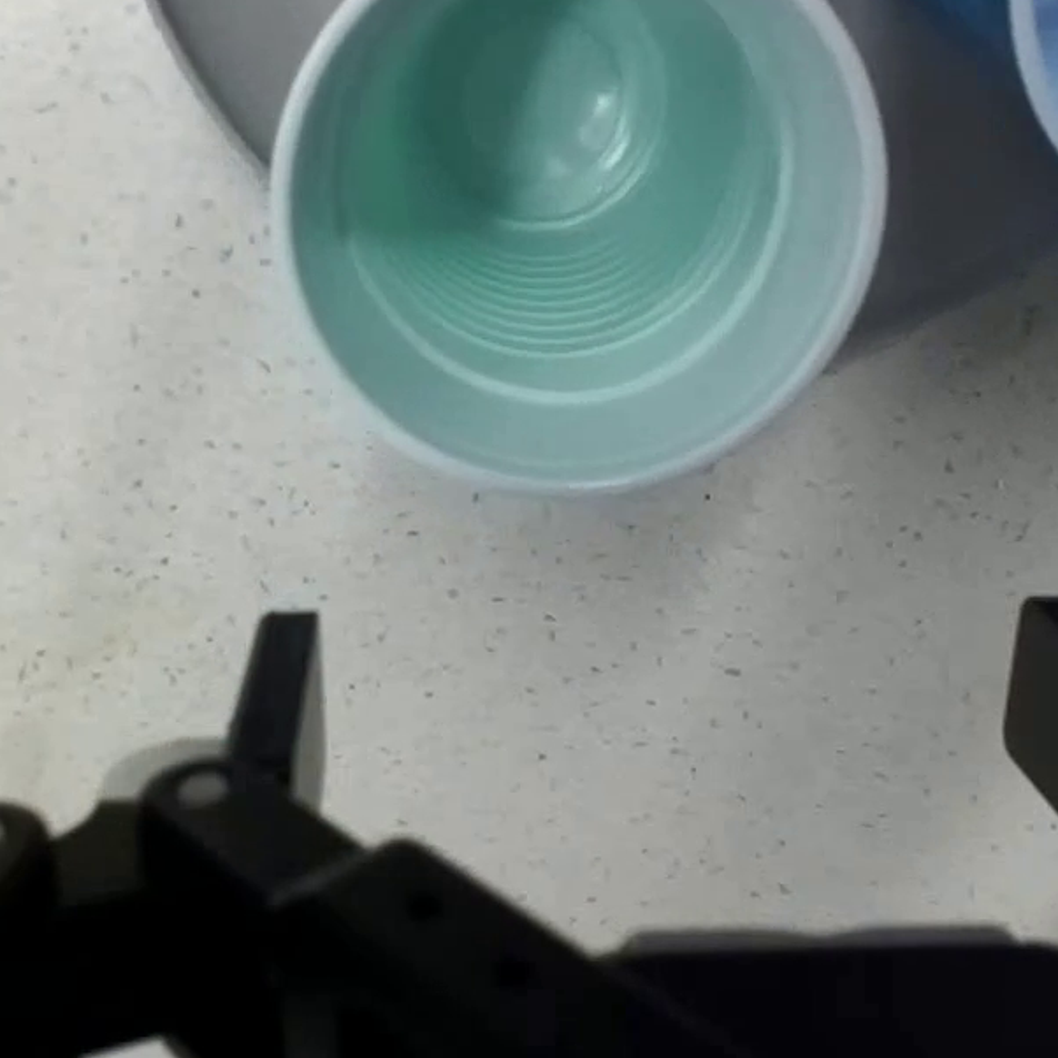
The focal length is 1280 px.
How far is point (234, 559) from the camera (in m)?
0.359
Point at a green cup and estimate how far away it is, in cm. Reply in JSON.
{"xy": [582, 136], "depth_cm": 30.3}
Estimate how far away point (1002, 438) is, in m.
0.341
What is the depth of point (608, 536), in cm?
35.5
